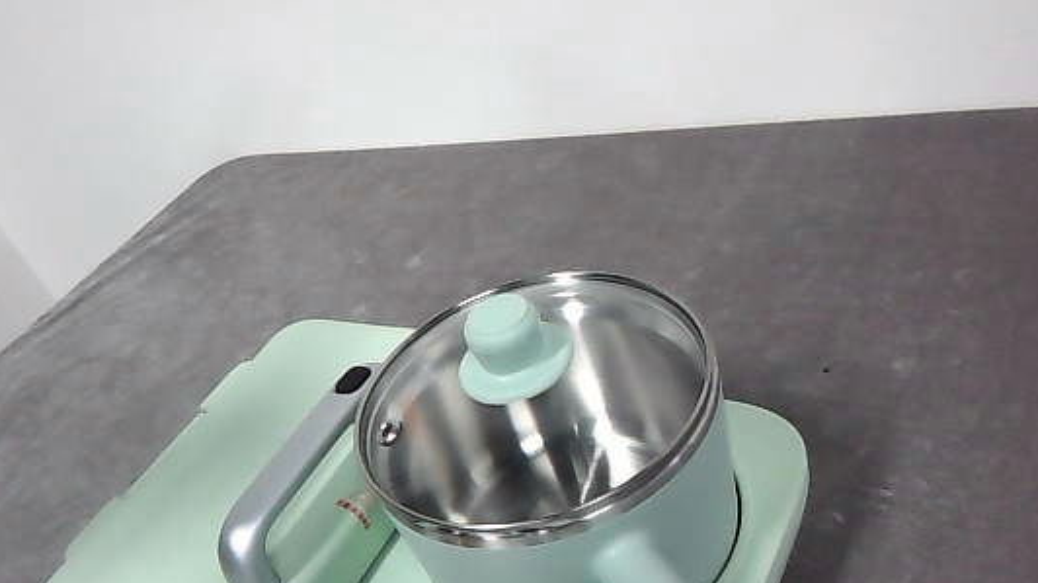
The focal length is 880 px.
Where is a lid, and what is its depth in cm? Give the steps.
Location: (558, 394)
Endpoints: (369, 480), (706, 336)
Span in the image = sqrt((706 - 369)^2 + (480 - 336)^2) = 366 px
Real span: about 15.0 cm
Depth = focal length * real span / span in the image = 880 * 15.0 / 366 = 36.1 cm
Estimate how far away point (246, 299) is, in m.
0.824
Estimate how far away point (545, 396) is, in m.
0.346
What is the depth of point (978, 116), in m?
0.643
